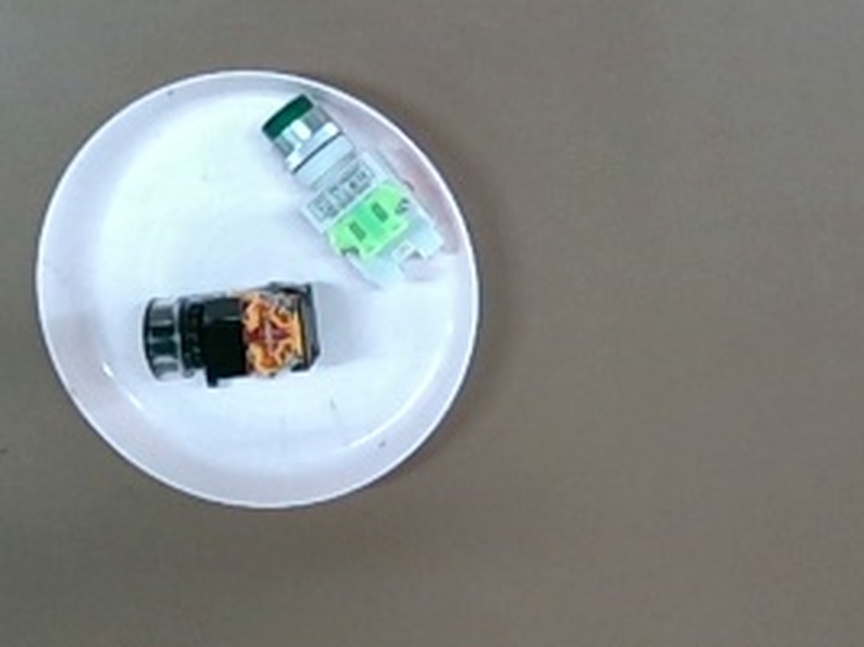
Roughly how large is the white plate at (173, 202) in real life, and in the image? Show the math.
Real size ≈ 18.6 cm
Edges: (37, 289), (477, 289)
Size in the image = 477 - 37 = 440 px
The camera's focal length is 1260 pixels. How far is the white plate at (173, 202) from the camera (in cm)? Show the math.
Depth = focal length × real size / size in the image = 1260 × 18.6 / 440 = 53.3 cm
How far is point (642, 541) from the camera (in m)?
0.557
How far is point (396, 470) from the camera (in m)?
0.555
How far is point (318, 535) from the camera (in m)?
0.561
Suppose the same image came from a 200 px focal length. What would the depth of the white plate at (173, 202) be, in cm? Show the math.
Depth = focal length × real size / size in the image = 200 × 18.6 / 440 = 8.5 cm
